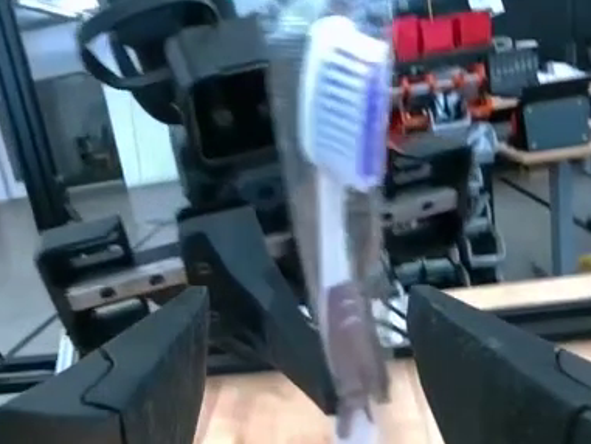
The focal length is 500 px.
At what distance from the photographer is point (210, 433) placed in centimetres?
55.4

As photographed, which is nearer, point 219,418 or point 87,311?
point 87,311

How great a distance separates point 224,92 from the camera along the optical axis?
0.186m

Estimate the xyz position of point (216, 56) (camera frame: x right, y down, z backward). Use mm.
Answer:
(-30, -61, -184)

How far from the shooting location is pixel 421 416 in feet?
1.759

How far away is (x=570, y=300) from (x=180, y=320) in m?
0.724

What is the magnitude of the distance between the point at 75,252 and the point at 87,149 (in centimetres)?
511.0

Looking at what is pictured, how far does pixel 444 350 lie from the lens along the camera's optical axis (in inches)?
3.57

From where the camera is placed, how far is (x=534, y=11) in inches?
169.78

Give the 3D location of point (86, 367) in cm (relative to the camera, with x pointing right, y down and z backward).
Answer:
(-2.9, 2.0, -6.6)

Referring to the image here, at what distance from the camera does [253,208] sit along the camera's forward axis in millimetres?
203

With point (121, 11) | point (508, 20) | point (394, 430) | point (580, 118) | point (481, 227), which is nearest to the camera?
point (121, 11)

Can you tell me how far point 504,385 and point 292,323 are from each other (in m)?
0.094

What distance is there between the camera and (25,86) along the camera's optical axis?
1.912 feet

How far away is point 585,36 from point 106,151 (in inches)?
173.18

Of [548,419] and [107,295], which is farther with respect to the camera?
[107,295]

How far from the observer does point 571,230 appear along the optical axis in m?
2.469

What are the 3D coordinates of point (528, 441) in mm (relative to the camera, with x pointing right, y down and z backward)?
(31, 29, -69)

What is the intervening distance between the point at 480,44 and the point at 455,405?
224.4 cm

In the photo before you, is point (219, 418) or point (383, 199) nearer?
point (383, 199)

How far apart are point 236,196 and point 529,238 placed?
3200mm

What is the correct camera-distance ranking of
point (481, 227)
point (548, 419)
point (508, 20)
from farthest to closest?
point (508, 20) > point (481, 227) > point (548, 419)

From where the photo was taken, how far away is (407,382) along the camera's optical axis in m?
0.596
